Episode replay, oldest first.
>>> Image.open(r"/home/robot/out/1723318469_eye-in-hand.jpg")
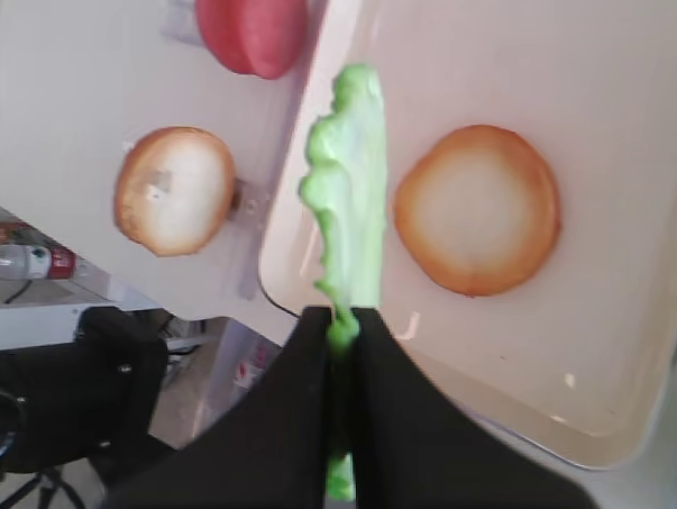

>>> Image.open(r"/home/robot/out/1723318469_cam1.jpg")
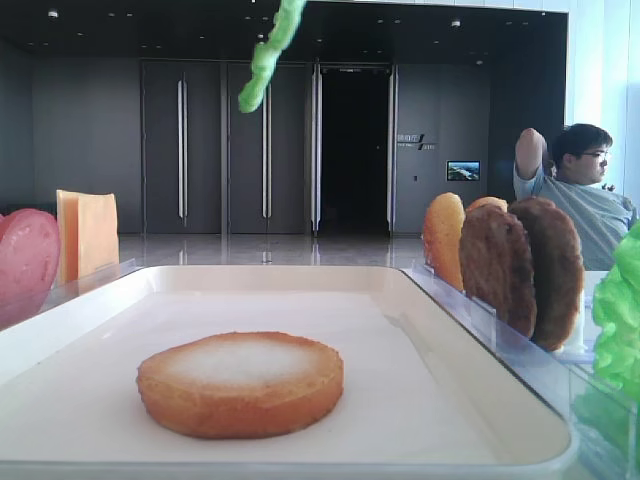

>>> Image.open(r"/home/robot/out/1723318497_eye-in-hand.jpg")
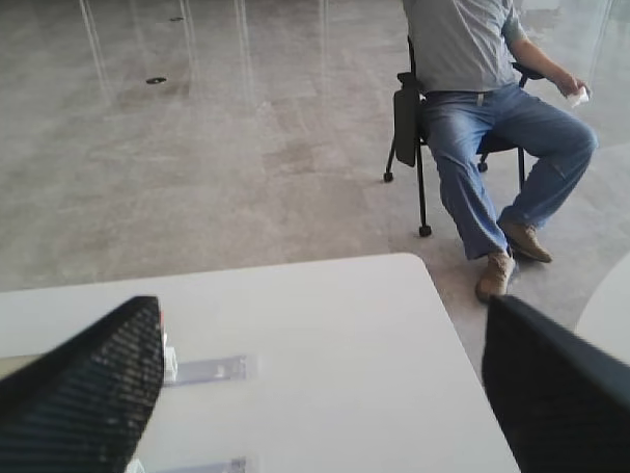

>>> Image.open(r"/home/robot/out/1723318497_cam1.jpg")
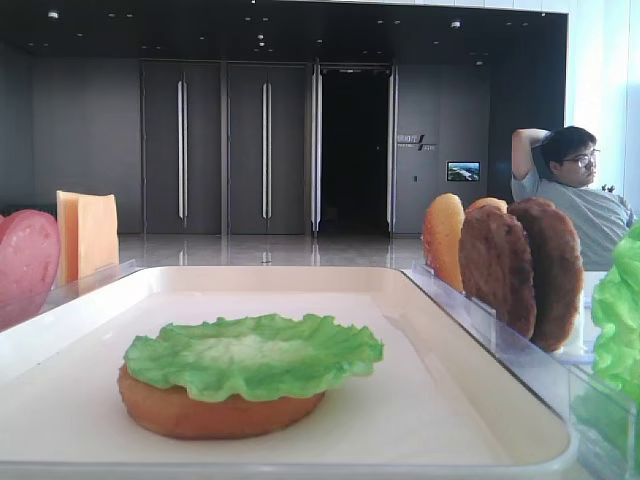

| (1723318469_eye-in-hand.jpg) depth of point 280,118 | 41.8cm |
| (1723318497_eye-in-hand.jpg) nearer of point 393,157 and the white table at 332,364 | the white table at 332,364 |
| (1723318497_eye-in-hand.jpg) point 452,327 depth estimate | 70.5cm |
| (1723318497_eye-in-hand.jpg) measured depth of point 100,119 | 315.1cm |
